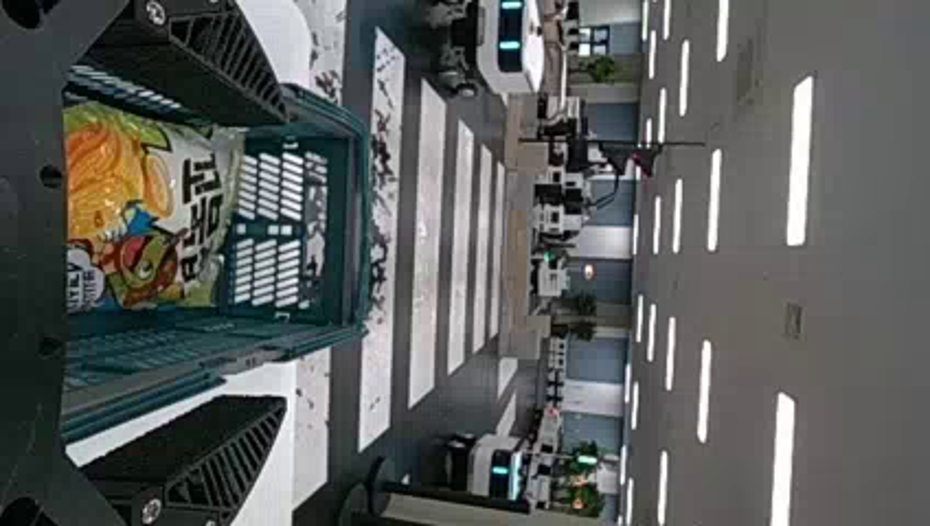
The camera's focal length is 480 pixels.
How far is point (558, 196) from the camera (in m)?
8.99
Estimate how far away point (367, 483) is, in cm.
262.7
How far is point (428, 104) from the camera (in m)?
3.32
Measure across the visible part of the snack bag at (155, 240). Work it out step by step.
True size: about 14.6 cm
Endpoints: (153, 122), (157, 306)
Apparent size = sqrt((157 - 153)^2 + (306 - 122)^2) = 184 px
